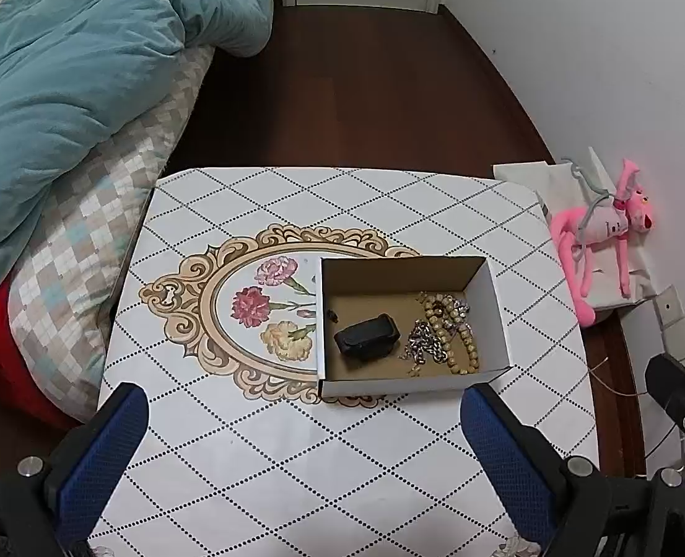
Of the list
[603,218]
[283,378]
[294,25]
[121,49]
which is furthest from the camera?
[294,25]

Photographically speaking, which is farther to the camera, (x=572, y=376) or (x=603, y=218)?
(x=603, y=218)

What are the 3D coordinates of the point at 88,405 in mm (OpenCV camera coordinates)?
(-318, 165, 384)

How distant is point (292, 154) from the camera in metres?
1.164

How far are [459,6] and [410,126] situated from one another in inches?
42.89

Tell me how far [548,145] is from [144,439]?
1.401 m

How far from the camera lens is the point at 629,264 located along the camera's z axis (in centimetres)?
75.6

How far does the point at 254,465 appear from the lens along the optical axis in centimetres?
32.6

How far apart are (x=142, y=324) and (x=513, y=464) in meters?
0.405

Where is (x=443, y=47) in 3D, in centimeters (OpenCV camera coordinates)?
(54.5, -117.0, 164.0)

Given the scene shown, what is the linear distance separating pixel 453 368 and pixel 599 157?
36.21 inches

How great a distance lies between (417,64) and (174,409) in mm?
1689

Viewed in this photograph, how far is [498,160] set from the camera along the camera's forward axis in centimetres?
123.4

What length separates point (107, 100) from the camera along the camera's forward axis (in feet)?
1.347

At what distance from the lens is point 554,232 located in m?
0.796

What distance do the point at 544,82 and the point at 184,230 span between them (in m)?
1.304

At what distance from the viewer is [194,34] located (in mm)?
633

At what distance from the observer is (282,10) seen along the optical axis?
5.821 feet

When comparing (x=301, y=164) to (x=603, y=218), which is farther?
(x=301, y=164)

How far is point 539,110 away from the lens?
1.165 m

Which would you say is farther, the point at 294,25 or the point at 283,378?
the point at 294,25

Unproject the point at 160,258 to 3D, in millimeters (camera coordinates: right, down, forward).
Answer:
(-223, -25, 428)

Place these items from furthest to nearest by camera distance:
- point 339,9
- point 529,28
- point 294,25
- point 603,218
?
point 339,9
point 294,25
point 529,28
point 603,218
